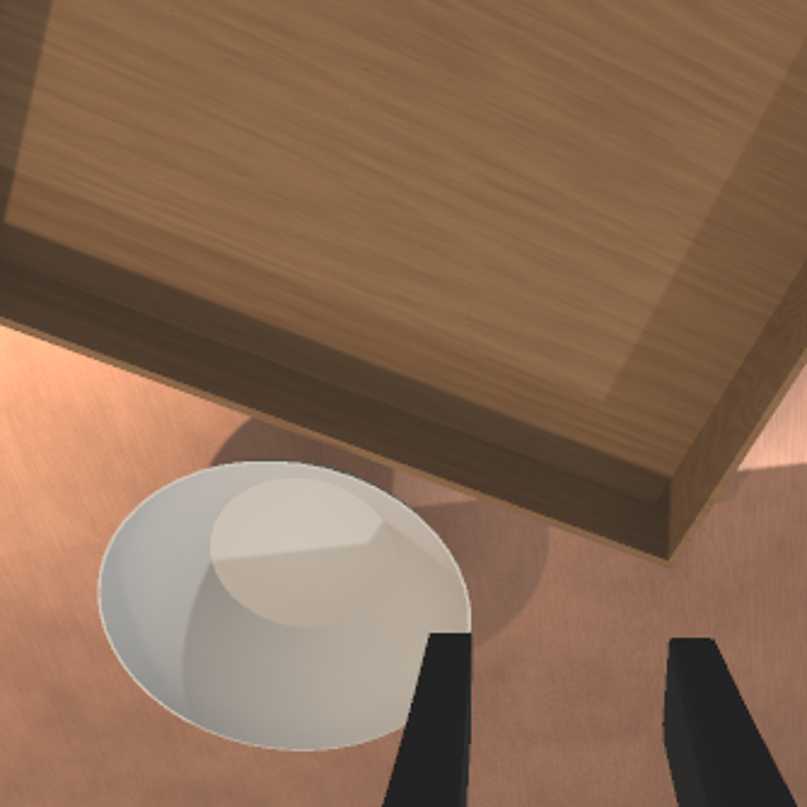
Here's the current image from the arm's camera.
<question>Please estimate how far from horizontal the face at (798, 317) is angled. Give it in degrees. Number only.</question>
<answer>90</answer>
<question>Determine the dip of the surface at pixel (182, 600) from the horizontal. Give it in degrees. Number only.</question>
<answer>47</answer>
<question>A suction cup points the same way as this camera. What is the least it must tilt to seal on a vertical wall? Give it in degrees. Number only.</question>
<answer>61</answer>
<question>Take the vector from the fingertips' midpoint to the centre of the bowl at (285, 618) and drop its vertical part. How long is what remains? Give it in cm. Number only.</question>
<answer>19.3</answer>
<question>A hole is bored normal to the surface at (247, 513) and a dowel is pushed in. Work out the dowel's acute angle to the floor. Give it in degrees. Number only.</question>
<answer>90</answer>
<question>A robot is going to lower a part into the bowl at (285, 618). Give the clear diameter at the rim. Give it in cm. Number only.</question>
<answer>14.9</answer>
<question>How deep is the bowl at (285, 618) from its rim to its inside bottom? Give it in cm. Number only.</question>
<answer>4.1</answer>
